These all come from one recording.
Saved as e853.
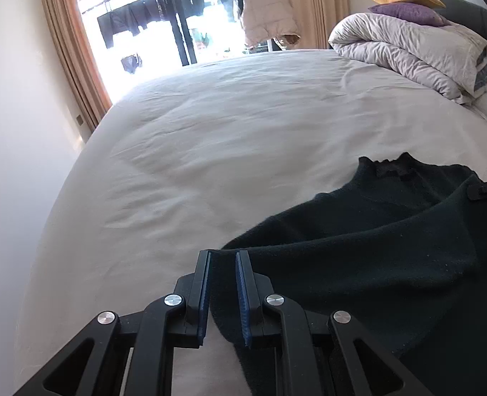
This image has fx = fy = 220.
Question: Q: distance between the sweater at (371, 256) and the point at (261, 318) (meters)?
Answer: 0.13

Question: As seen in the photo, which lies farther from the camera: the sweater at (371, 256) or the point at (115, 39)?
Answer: point at (115, 39)

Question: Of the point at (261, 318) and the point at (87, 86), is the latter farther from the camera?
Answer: Yes.

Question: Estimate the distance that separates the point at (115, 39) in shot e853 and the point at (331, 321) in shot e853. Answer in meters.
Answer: 3.07

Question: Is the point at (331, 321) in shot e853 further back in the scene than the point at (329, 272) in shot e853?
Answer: No.

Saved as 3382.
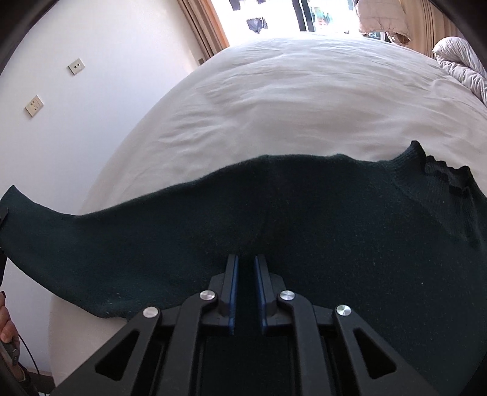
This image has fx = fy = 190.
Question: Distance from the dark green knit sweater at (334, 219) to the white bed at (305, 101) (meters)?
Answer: 0.17

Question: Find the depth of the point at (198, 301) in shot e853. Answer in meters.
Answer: 0.08

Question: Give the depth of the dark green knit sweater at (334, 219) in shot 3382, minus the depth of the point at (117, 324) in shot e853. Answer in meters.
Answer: 0.06

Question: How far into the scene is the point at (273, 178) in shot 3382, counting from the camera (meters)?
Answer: 0.13

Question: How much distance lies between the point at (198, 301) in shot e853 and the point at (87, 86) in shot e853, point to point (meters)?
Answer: 1.81

